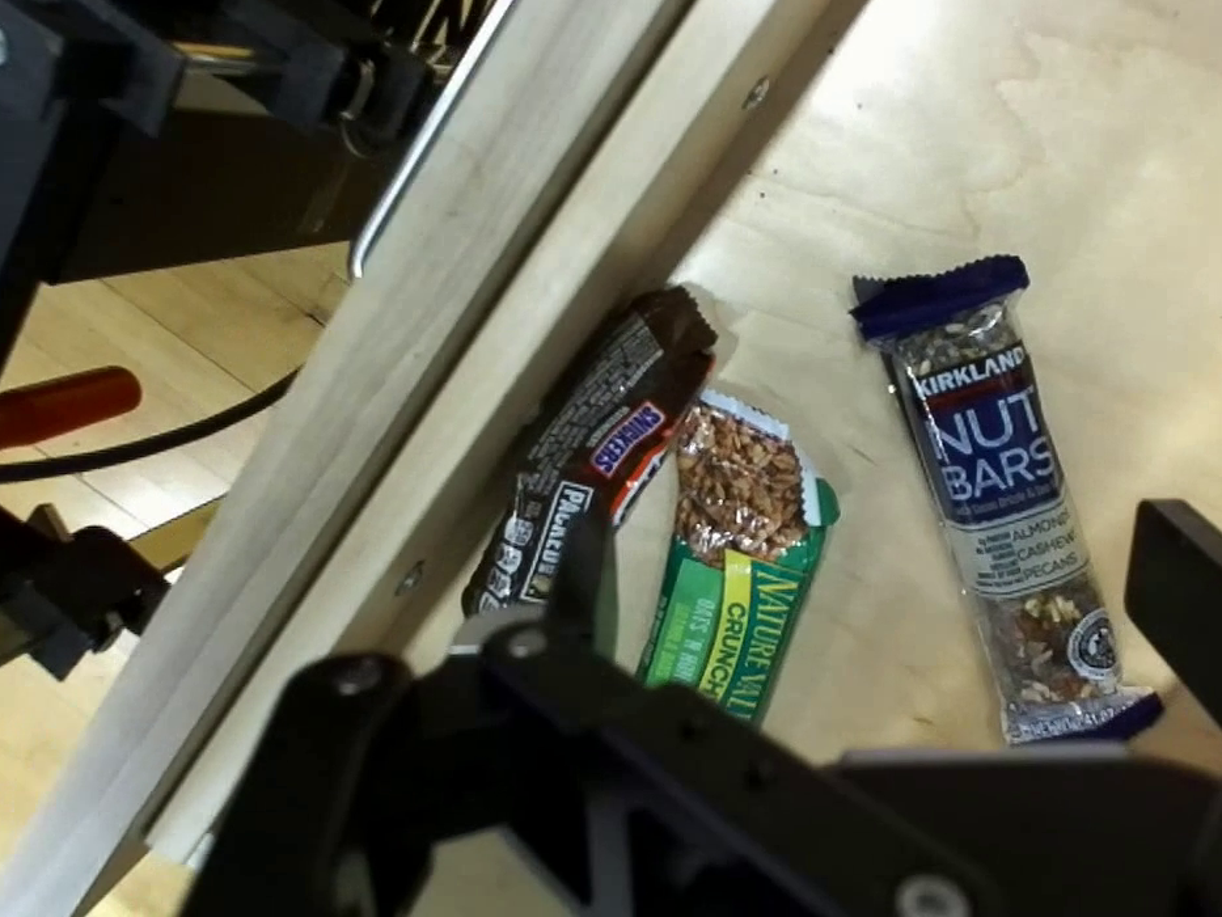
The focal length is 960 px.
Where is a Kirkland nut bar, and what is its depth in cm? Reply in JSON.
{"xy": [938, 322], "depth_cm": 25.7}
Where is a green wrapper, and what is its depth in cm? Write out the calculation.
Location: (757, 502)
Edge pixels: (673, 535), (810, 585)
Size in pixels = sqrt((810 - 673)^2 + (585 - 535)^2) = 146 px
True size: about 4.2 cm
Distance = focal length * true size / size in pixels = 960 * 4.2 / 146 = 27.6 cm
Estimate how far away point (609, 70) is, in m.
0.162
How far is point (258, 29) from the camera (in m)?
0.223
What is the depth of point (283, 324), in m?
1.063
